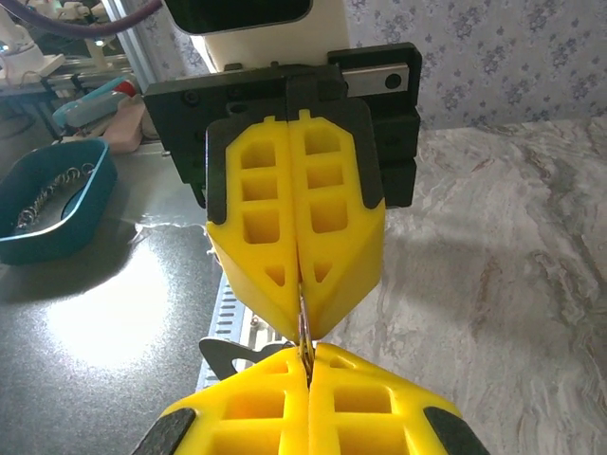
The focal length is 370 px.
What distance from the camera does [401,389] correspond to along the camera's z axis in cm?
7.0

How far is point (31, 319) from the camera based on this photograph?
478mm

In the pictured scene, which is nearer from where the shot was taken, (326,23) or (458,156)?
(326,23)

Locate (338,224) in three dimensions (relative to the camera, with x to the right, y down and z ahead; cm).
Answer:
(1.0, -0.1, 10.8)

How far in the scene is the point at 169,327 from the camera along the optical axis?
44.6 centimetres

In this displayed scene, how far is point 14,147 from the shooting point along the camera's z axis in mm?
1075

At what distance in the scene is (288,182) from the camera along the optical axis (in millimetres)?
107

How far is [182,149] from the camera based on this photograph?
0.145 metres

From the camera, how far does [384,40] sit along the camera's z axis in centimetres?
61.9

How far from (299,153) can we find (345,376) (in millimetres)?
64

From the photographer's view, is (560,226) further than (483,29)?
No

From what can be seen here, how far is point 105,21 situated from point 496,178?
108.5 cm

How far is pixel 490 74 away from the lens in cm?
65.7

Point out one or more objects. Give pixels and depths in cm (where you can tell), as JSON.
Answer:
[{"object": "keyring", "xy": [304, 333]}, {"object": "teal bowl", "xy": [46, 203], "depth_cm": 65.0}]

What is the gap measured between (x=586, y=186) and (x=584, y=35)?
10.91 inches

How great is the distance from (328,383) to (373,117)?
108 millimetres

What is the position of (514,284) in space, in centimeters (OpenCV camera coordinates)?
(24.5, 6.7, 43.0)

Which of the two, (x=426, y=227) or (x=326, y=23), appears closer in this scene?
(x=326, y=23)
